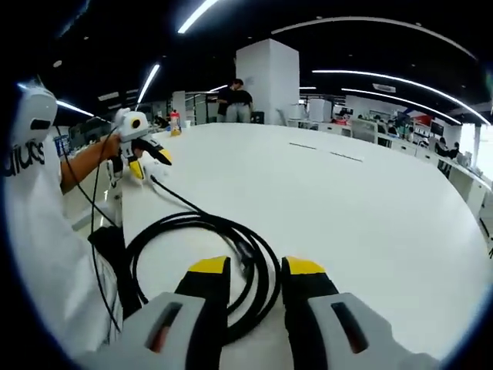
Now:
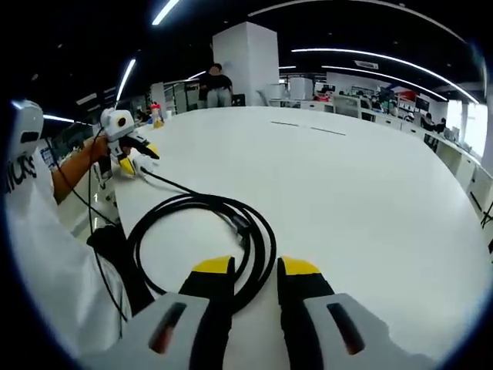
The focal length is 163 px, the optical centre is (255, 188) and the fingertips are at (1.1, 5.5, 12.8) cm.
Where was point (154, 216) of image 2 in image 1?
[157, 229]
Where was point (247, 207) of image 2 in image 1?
[255, 235]
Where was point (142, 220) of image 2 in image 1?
[146, 231]
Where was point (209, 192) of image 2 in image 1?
[217, 213]
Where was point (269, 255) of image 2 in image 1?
[273, 289]
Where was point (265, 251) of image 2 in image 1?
[269, 285]
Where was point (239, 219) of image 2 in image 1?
[245, 246]
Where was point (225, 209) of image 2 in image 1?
[231, 233]
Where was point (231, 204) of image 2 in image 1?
[238, 229]
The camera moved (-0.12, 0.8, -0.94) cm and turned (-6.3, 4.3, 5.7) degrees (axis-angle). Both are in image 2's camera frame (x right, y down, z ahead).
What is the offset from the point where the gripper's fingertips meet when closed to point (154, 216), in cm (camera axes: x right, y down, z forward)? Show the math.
In image 1: (157, 229)
Lens distortion: too large to triangulate
Depth by eye: about 17.4 cm
Right of the camera: about -12.6 cm
Down from the camera: about 3.5 cm
Offset = (right, down, depth) - fingertips = (-12.6, 3.5, 17.4) - (1.1, 5.5, 12.8) = (-13.7, -2.0, 4.6) cm
If I closed now, would that point be between the fingertips? no
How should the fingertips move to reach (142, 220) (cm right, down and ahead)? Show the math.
In image 1: (146, 231)
Lens distortion: too large to triangulate
Depth by eye: about 16.5 cm
Right of the camera: about -14.0 cm
Down from the camera: about 4.1 cm
Offset = (right, down, depth) - fingertips = (-14.0, 4.1, 16.5) - (1.1, 5.5, 12.8) = (-15.1, -1.4, 3.7) cm
If I closed now, would that point be between the fingertips? no
